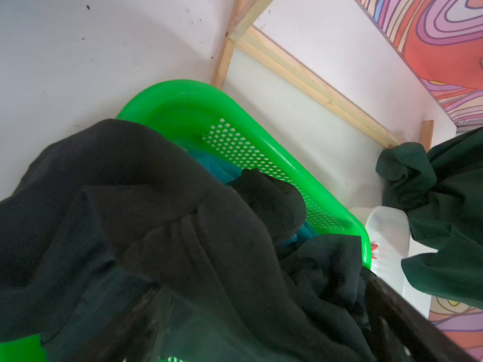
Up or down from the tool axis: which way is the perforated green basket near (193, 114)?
Move up.
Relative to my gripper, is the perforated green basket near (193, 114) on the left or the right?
For the perforated green basket near (193, 114), it's left.
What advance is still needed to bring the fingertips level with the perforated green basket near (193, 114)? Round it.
16 centimetres forward.
